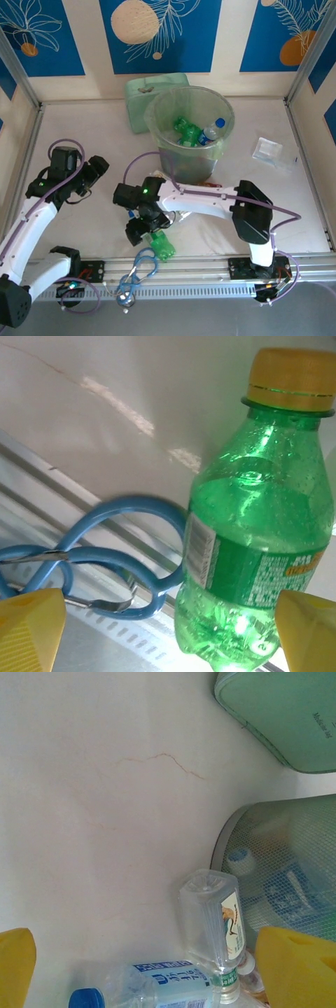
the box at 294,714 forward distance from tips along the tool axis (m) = 0.29
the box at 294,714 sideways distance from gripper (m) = 0.18 right
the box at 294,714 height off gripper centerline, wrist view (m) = 0.07 up
